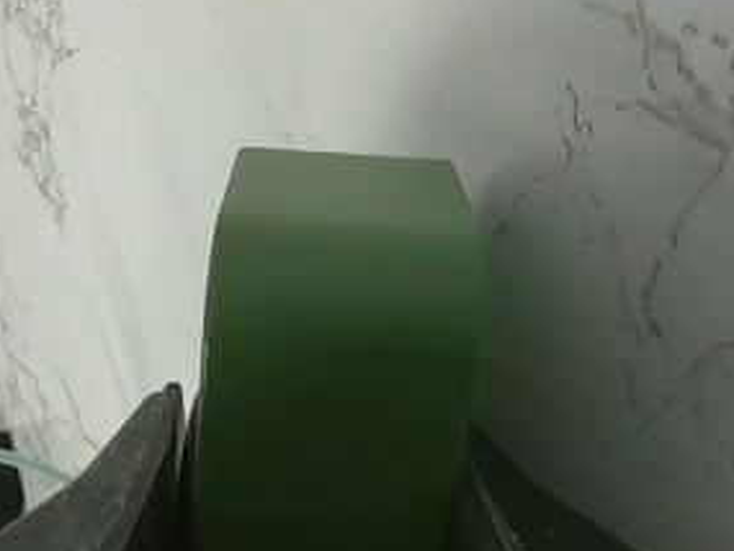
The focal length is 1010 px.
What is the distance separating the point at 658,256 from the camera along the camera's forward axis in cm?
11.8

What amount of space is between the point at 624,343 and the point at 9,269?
0.265 metres

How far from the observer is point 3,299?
1.148 ft

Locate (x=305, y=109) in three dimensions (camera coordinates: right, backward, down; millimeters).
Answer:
(-11, -177, -29)

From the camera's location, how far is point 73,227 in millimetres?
283

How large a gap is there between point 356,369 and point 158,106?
0.461 feet

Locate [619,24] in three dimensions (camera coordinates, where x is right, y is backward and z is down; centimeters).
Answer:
(3.0, -11.9, -2.9)

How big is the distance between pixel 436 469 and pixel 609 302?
0.034m

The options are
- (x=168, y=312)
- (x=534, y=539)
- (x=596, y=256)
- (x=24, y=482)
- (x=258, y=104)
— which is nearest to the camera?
(x=534, y=539)

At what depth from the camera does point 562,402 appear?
13.3 cm

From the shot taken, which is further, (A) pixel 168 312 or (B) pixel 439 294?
(A) pixel 168 312

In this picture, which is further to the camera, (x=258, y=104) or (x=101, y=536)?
(x=258, y=104)

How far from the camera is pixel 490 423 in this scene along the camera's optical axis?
14.5 cm

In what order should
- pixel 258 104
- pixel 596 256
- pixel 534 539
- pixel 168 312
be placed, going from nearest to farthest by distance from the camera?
pixel 534 539 < pixel 596 256 < pixel 258 104 < pixel 168 312

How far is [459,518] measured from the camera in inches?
4.14

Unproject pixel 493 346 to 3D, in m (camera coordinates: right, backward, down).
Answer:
(0.018, -0.144, 0.010)

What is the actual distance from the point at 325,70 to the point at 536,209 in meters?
0.053

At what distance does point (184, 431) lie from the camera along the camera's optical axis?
0.133 meters

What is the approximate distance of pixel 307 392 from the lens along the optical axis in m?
0.103

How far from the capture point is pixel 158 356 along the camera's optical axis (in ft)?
0.792

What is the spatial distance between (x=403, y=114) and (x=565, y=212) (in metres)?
0.036

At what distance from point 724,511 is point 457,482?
0.103 ft

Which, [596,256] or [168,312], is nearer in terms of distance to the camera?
[596,256]
